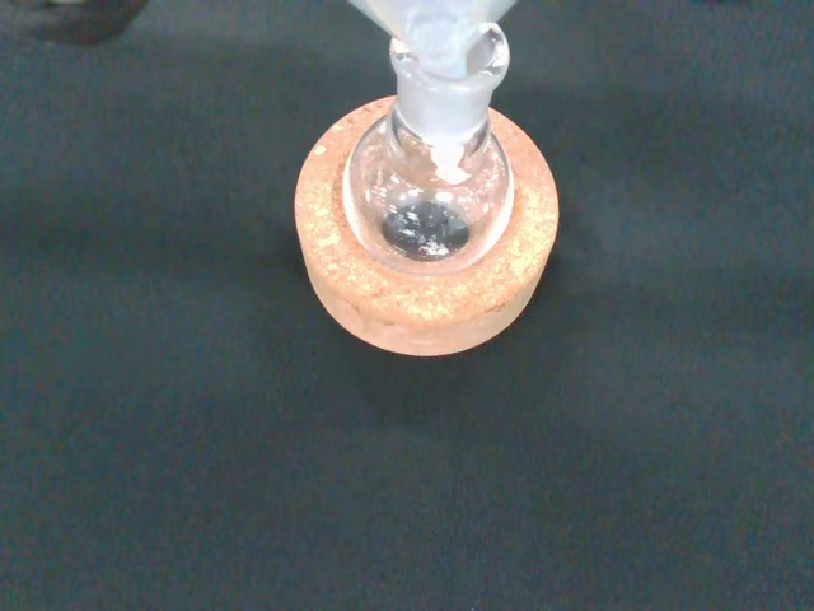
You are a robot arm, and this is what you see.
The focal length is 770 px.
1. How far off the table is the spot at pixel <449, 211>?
Measured up from the table, the spot at pixel <449, 211> is at 0.039 m.
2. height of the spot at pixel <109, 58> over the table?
The spot at pixel <109, 58> is 0.000 m above the table.
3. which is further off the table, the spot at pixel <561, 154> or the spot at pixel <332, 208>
The one that's higher is the spot at pixel <332, 208>.
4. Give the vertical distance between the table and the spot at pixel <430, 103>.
Measured up from the table, the spot at pixel <430, 103> is at 0.076 m.
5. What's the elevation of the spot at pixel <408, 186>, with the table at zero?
Measured up from the table, the spot at pixel <408, 186> is at 0.045 m.
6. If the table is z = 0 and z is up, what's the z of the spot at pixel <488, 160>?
Relative to the table, the height of the spot at pixel <488, 160> is 0.047 m.
